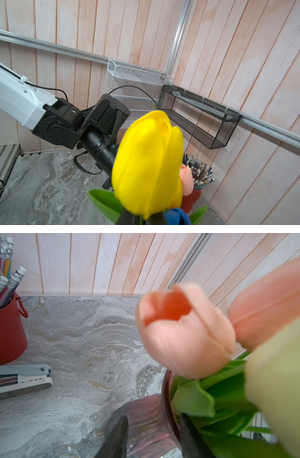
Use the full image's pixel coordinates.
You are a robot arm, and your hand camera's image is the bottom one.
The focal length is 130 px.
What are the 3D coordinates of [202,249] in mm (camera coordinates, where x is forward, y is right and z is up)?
(612, 255, 438)

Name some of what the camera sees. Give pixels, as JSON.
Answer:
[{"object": "pink tulip", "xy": [184, 334]}]

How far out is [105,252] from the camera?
39.2cm

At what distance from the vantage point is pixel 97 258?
0.389 meters

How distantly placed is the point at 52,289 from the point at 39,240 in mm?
116

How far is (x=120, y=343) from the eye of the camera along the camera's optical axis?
0.390 m

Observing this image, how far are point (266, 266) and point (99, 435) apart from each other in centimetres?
76.9

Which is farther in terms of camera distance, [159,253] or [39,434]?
[159,253]

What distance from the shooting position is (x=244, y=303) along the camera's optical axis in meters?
0.052

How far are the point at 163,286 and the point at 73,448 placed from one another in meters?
0.710

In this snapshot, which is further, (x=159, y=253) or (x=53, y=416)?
(x=159, y=253)

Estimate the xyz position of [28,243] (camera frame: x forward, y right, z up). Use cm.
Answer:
(28.3, -26.0, 20.5)

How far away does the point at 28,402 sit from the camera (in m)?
0.224

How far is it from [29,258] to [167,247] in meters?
0.457

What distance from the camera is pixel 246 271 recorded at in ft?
1.755

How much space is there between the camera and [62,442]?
0.704 feet

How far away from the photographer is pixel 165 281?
68.2cm

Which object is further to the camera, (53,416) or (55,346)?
(55,346)
